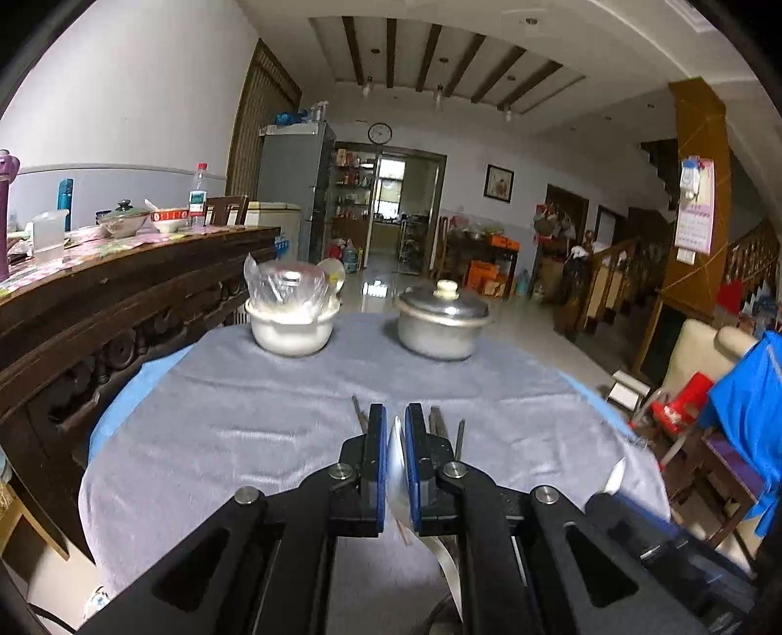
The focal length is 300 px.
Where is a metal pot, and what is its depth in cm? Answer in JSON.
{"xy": [441, 323], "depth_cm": 54.7}
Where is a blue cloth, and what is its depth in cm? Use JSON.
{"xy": [140, 387], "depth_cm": 34.1}
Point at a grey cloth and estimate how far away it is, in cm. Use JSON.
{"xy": [237, 415], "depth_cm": 36.2}
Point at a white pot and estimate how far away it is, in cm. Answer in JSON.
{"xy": [292, 340], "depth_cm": 50.5}
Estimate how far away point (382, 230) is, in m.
5.056
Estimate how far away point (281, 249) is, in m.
2.146
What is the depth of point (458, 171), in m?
4.190
